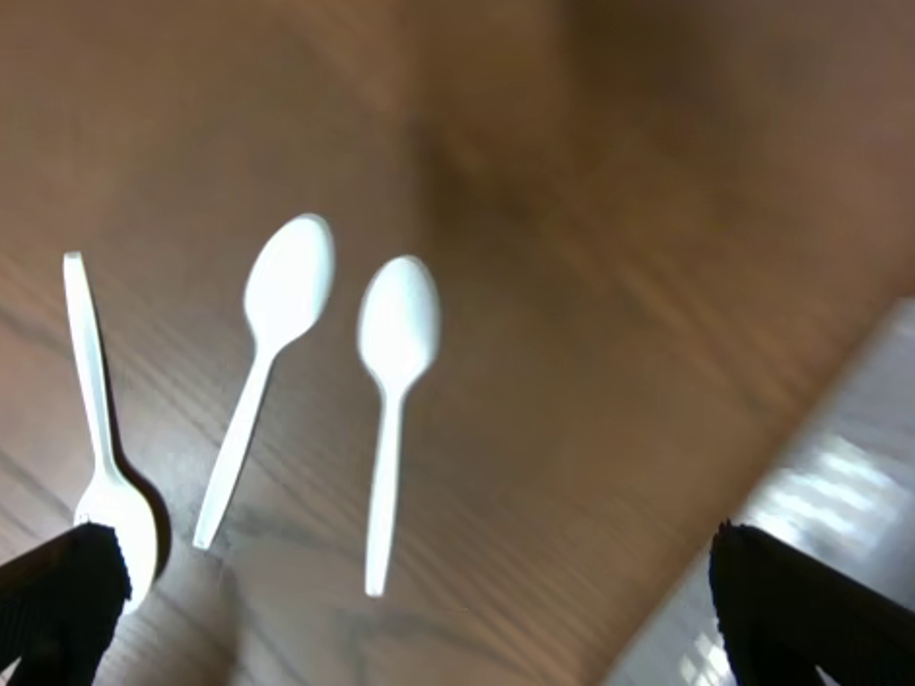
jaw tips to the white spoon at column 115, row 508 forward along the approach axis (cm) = 16
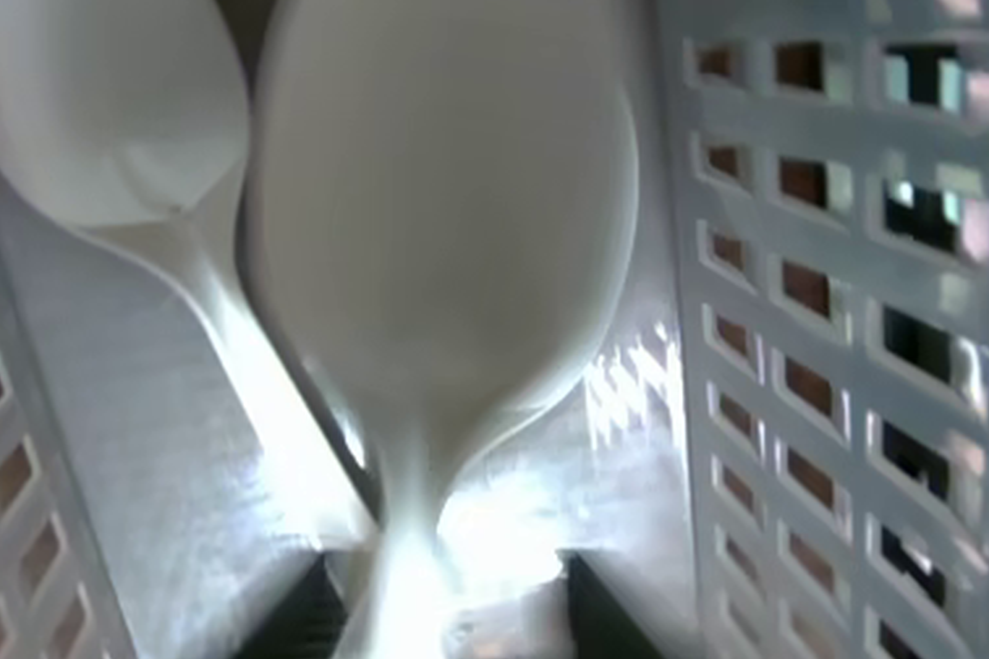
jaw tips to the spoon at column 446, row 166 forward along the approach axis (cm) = 5
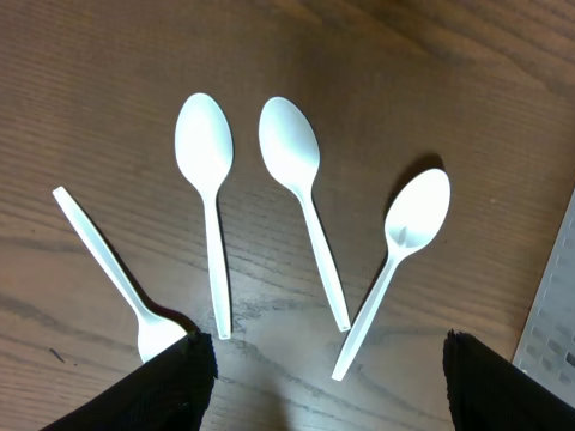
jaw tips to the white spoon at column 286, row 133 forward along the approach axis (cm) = 18
